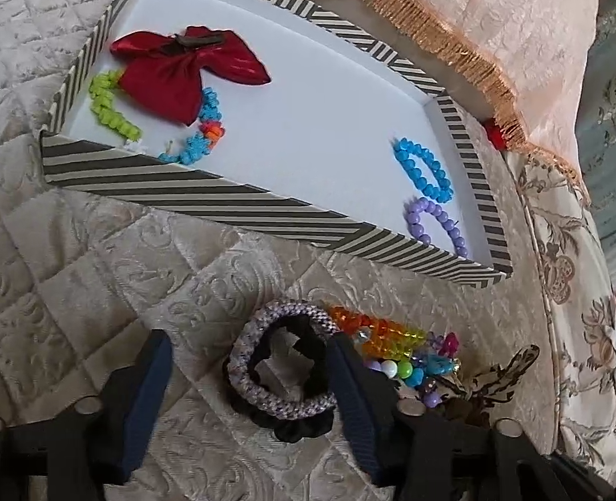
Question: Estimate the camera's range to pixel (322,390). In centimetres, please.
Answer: Somewhere near 14.3cm.

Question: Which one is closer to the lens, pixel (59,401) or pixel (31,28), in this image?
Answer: Pixel (59,401) is closer to the camera.

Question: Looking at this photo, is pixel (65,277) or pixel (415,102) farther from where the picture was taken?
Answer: Pixel (415,102), it's more distant.

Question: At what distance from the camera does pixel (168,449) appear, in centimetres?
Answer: Roughly 11.0cm.

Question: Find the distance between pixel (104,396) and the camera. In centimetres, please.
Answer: Roughly 7.3cm from the viewpoint.

